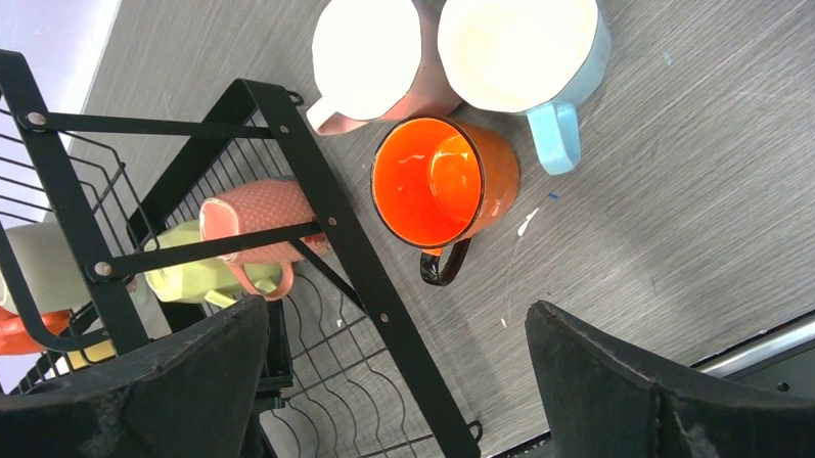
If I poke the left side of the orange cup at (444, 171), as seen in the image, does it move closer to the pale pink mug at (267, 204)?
No

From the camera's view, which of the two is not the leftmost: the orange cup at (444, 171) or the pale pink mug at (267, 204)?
The orange cup

